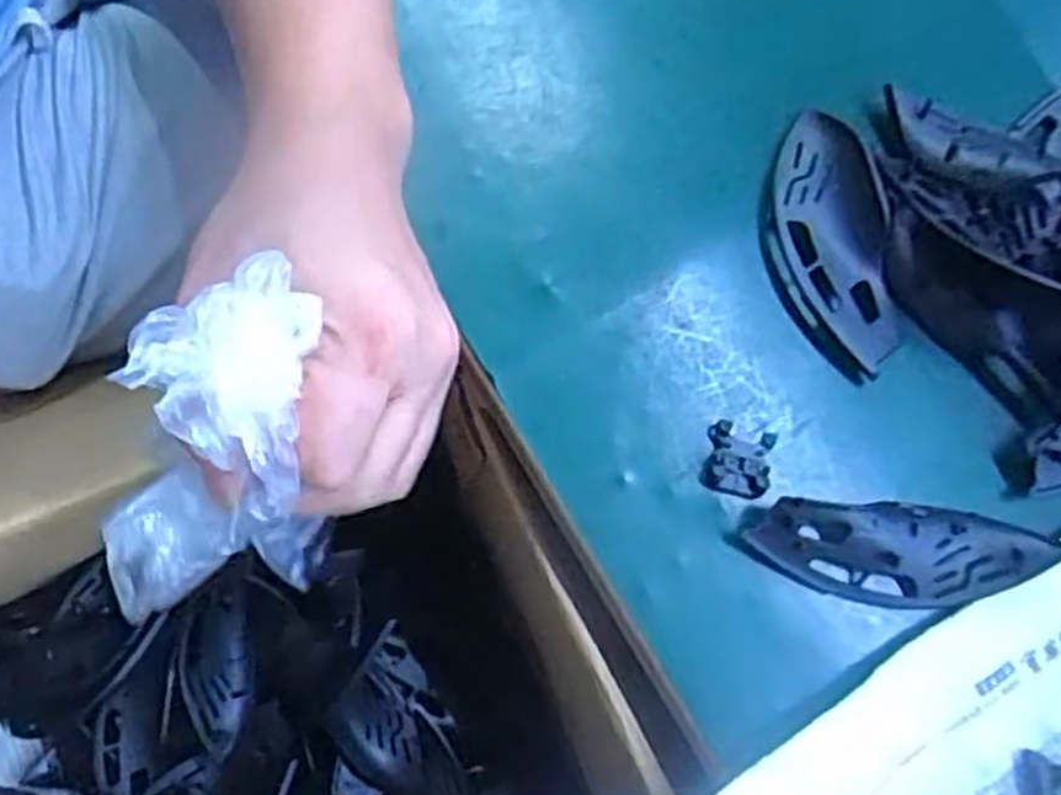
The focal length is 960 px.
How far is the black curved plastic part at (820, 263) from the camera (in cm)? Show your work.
Edges: (819, 110), (851, 382)
Physical size ~ 10.1 cm
Size in the image = sqrt((851 - 819)**2 + (382 - 110)**2) = 274 px
Depth = focal length * physical size / size in the image = 960 * 10.1 / 274 = 35.4 cm
